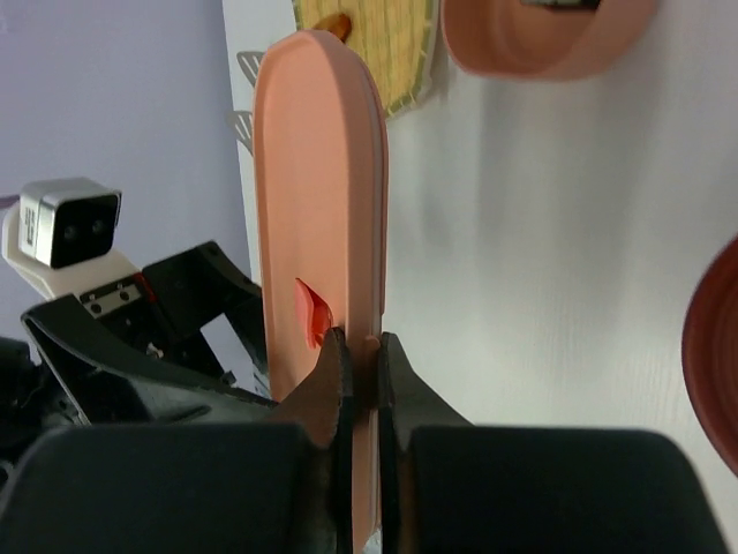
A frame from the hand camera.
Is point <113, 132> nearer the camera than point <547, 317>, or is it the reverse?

Point <547, 317>.

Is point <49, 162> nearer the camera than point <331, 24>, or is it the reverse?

Point <331, 24>.

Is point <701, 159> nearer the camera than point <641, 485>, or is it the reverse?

Point <641, 485>.

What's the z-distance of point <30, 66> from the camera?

59.9 cm.

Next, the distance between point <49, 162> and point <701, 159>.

75.6 cm.

